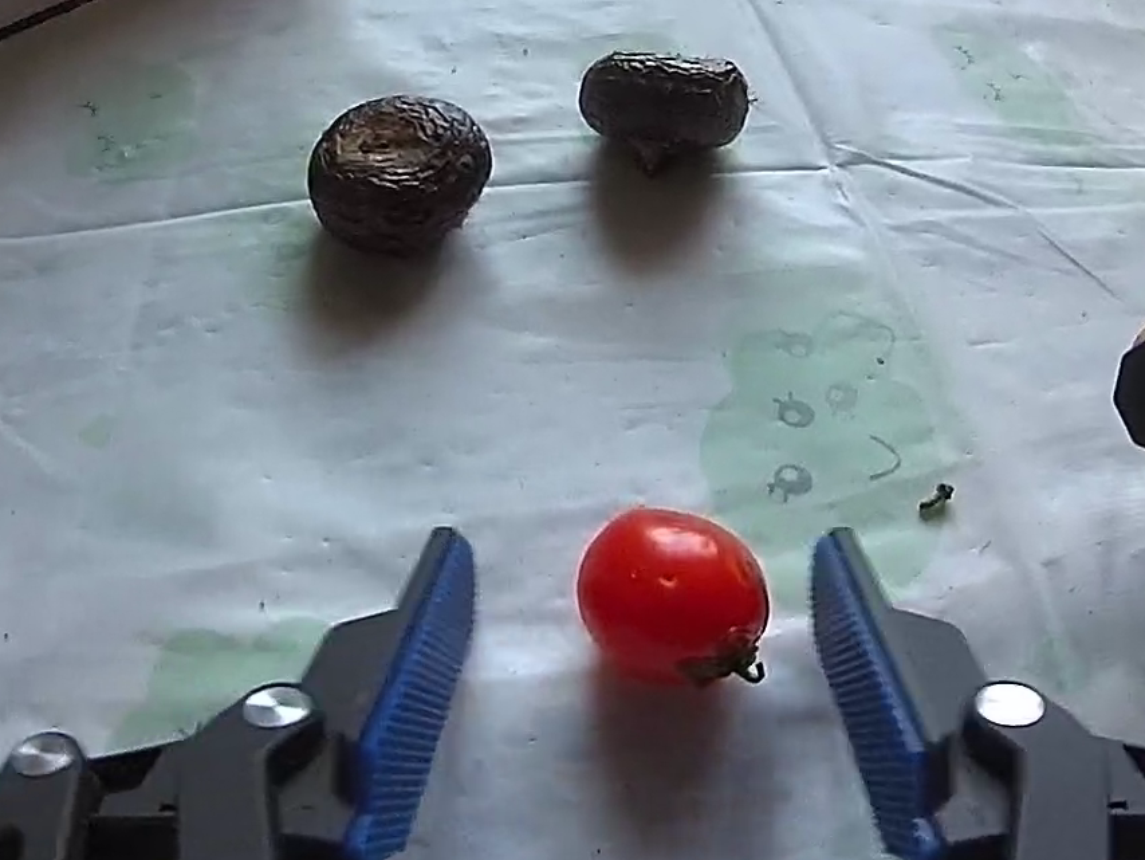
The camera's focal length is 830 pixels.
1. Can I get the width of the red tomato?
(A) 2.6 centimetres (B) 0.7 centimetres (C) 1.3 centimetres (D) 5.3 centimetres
A
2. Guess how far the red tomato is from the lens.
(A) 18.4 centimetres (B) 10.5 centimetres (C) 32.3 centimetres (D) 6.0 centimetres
B
